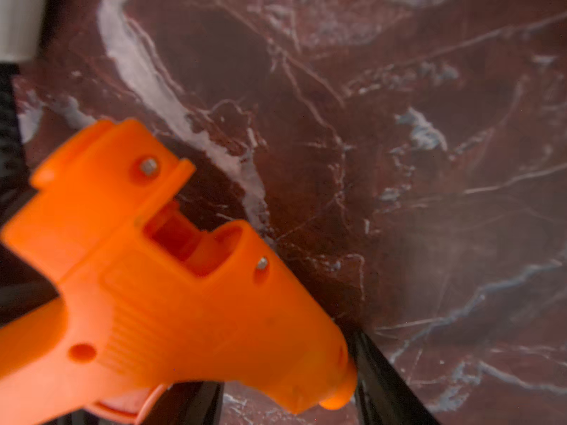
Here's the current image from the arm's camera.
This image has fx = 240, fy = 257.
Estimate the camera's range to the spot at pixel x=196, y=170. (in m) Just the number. 0.079
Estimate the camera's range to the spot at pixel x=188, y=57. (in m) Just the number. 0.067
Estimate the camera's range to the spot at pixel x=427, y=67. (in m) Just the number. 0.060
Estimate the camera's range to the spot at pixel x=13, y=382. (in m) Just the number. 0.052
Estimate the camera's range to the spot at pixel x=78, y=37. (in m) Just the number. 0.069
